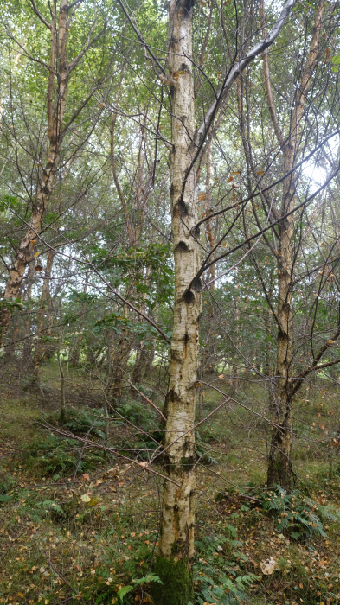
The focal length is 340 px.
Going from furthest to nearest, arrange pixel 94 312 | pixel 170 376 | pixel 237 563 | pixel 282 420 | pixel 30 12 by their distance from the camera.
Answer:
pixel 94 312 → pixel 30 12 → pixel 282 420 → pixel 237 563 → pixel 170 376

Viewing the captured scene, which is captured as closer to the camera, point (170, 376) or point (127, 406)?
point (170, 376)

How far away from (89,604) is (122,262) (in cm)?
450

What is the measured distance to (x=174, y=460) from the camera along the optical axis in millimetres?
2418

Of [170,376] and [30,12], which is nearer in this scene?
[170,376]

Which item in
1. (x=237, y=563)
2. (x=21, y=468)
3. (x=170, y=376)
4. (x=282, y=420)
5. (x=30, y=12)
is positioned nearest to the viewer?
(x=170, y=376)

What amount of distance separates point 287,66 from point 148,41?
4753mm

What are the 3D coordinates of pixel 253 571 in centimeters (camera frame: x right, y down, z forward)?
(92, 296, 377)

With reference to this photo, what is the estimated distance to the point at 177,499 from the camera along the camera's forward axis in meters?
2.42

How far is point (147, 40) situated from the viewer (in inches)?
334

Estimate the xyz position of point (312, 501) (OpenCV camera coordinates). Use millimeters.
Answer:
(1979, 2765, 4762)

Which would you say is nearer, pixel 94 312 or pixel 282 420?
pixel 282 420

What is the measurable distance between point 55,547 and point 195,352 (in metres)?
2.91

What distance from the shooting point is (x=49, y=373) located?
1266 cm

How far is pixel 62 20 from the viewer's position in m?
5.42

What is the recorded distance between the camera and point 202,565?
136 inches

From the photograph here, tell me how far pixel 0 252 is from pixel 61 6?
406cm

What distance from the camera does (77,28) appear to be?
27.0 ft

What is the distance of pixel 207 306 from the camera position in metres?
10.2

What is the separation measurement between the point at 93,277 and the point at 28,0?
950cm

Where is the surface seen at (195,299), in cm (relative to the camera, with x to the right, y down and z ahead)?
(20, -2, 260)

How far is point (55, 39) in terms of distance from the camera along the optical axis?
5.61 meters

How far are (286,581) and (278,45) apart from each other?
7848 mm
